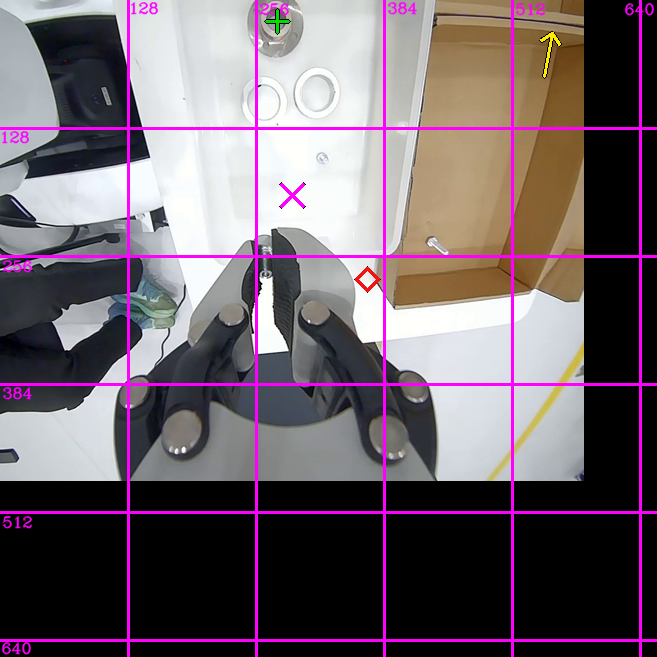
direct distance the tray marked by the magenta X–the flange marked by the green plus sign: 181 millimetres
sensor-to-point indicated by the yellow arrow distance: 250 millimetres
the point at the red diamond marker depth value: 422 millimetres
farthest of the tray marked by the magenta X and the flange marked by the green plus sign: The tray
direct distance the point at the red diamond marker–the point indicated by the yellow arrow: 351 millimetres
